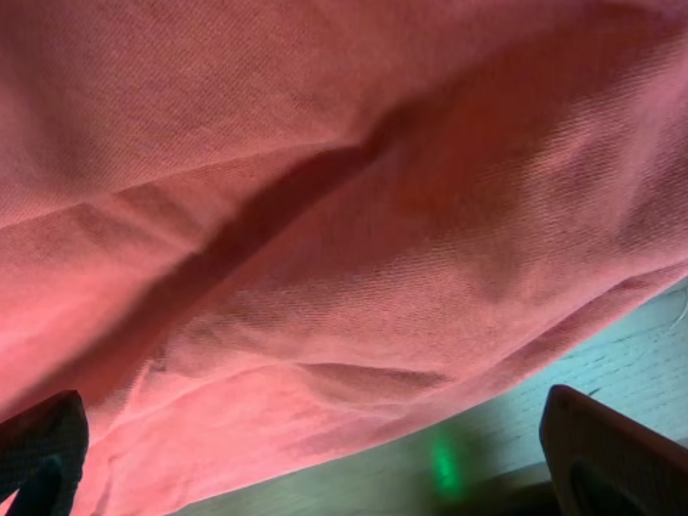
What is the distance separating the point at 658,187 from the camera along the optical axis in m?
0.108

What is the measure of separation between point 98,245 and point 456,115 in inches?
4.37

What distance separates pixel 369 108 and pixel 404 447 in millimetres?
169

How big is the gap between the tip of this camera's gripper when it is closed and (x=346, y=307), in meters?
0.032

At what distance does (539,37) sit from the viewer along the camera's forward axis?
0.103m

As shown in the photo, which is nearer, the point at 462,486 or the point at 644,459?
the point at 644,459

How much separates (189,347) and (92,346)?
0.058 m

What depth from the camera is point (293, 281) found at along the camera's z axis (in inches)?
4.71

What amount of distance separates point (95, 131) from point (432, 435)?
0.610ft

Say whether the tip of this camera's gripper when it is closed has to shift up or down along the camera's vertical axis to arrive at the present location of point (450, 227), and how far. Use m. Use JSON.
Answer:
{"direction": "up", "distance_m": 0.041}

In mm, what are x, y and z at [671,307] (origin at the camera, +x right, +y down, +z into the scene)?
(112, 17, 168)

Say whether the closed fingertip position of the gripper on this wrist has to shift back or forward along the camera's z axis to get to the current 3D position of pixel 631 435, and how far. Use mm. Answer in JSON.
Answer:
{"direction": "back", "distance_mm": 20}

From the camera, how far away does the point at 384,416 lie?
19.7 cm

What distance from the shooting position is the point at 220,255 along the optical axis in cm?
14.1

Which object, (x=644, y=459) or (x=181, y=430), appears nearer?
(x=644, y=459)

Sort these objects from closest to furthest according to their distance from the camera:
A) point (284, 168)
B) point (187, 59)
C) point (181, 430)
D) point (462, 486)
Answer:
point (187, 59), point (284, 168), point (181, 430), point (462, 486)

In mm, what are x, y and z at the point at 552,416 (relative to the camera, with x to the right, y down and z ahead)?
(41, 32, 95)

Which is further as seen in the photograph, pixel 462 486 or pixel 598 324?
pixel 462 486

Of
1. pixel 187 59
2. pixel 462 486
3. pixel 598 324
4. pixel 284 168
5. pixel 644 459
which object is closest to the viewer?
pixel 644 459

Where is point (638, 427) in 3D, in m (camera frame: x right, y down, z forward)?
(0.047, 0.027, 0.077)

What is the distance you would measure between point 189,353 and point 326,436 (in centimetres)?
9.9

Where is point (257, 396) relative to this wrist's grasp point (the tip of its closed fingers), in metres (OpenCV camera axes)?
(-0.028, 0.021, 0.091)

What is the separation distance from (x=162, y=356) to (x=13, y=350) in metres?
0.075

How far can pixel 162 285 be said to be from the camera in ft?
0.488

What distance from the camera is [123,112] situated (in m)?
0.112

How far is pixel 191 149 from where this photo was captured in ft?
0.383

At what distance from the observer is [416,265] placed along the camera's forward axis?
0.362 ft
